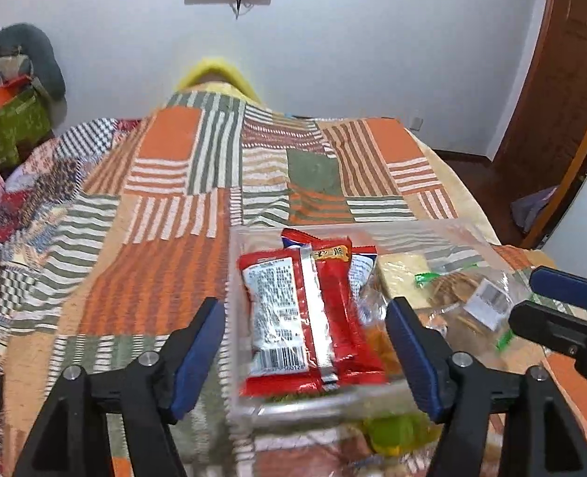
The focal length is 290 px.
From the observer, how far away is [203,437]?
0.575 feet

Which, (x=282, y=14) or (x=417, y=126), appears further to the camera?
(x=417, y=126)

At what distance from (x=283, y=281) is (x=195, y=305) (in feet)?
0.377

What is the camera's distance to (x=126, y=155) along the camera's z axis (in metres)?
0.491

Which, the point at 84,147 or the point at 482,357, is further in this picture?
the point at 84,147

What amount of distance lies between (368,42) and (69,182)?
1.505 metres

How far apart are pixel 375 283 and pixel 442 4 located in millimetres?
1770

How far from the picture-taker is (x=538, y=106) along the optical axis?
130.7cm

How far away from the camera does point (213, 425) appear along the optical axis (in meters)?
0.182

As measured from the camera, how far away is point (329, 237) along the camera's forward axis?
24.6 centimetres

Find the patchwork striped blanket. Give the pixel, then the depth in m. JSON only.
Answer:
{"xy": [166, 187], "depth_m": 0.477}

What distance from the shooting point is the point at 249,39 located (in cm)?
114.3

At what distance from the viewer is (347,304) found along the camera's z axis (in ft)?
0.644

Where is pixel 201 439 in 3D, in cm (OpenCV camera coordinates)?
(-7.3, 15.6, 17.4)

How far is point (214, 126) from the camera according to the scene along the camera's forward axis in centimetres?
58.8

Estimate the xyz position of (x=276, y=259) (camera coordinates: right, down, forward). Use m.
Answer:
(-0.013, 0.016, 0.219)

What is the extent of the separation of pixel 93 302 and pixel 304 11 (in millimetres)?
1454

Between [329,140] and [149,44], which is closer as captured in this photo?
[329,140]

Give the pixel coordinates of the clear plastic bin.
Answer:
(470, 234)
